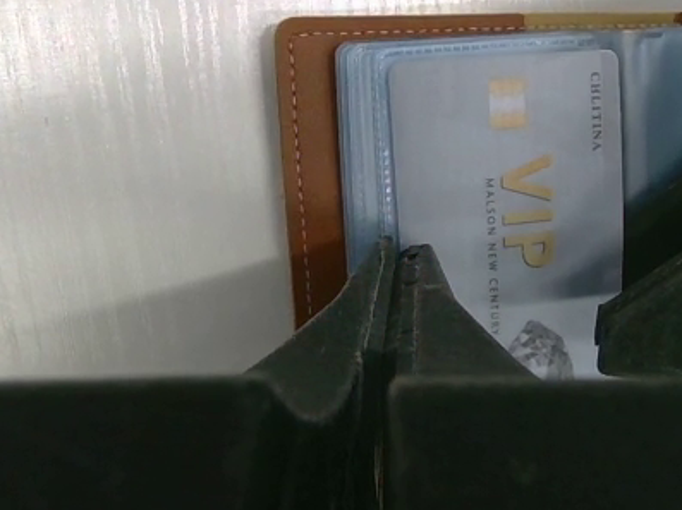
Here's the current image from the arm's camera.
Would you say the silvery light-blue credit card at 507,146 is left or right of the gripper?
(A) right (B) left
A
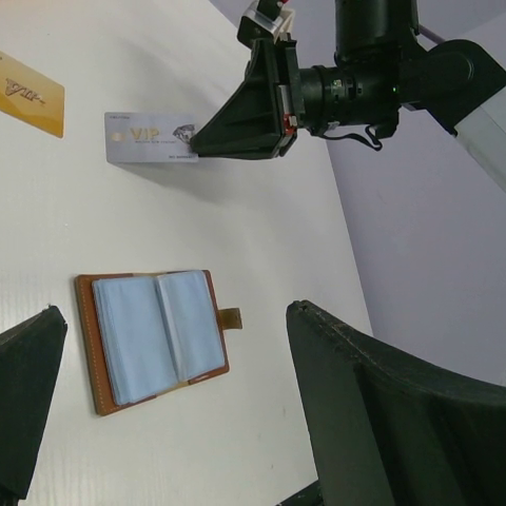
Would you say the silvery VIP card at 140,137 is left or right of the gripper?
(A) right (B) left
B
